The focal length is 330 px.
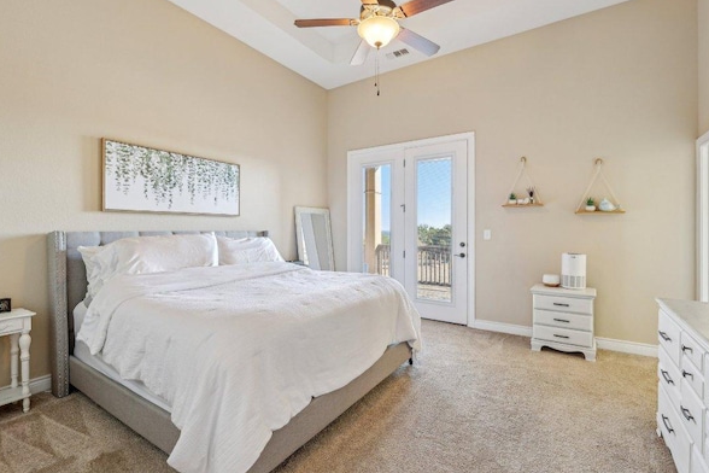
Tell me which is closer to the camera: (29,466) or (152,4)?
(29,466)

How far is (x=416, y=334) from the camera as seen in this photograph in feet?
9.56

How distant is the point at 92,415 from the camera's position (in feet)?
7.45

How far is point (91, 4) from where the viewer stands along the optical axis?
276cm

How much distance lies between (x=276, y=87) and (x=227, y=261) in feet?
8.44

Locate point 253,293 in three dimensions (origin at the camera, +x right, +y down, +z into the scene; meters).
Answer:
(-0.69, 0.39, 2.29)

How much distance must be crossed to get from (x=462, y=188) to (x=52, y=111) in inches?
160

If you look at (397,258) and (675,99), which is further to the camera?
(397,258)

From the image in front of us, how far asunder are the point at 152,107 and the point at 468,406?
377cm

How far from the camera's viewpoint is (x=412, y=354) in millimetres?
3039

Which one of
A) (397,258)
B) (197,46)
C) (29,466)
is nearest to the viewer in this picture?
(29,466)

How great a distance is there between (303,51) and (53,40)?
8.04ft

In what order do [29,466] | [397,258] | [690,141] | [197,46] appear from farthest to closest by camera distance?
1. [397,258]
2. [197,46]
3. [690,141]
4. [29,466]

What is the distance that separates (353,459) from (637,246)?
10.9 ft

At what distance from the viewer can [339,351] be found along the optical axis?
6.65 ft

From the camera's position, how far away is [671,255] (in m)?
3.08

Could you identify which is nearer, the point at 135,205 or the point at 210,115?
the point at 135,205

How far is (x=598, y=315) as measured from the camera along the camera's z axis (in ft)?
11.2

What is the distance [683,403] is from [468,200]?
2842mm

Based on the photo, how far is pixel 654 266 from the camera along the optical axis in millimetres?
3159

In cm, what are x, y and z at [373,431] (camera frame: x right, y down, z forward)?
(12, 120, 207)

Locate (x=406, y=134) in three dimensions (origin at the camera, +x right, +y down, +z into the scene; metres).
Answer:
(0.74, -1.43, 4.57)

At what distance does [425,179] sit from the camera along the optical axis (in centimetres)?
444
